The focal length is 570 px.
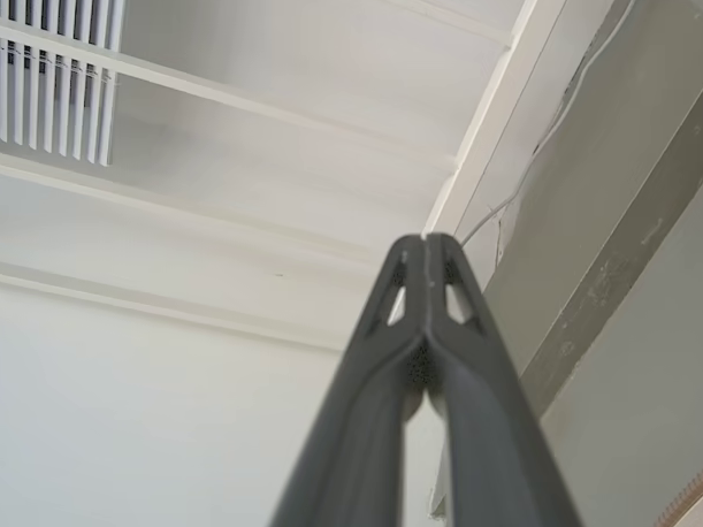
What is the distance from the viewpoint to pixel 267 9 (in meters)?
0.902

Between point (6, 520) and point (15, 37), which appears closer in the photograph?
point (15, 37)

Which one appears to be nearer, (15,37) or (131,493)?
(15,37)

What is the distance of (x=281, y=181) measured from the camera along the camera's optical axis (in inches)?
42.14

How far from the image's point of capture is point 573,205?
795 mm

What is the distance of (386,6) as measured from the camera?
0.887m

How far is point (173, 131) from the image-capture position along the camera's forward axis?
1.018 m

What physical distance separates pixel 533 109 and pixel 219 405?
0.749 m

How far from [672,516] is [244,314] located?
708mm

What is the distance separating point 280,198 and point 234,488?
510 mm

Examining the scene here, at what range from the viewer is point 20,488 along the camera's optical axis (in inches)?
36.27

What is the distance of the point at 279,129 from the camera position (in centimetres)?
100.7

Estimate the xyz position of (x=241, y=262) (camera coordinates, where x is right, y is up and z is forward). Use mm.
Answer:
(-196, 2, 1037)

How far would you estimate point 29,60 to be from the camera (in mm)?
810

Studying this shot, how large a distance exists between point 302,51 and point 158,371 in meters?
0.589

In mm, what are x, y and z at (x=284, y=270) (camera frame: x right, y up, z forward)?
(-121, -12, 1053)

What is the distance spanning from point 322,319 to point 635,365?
1.783 ft

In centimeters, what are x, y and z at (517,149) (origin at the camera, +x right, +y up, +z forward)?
(30.6, 21.1, 100.6)

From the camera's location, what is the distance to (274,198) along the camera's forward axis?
3.580 ft

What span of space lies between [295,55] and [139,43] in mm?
257

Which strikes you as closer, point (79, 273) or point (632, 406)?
point (632, 406)
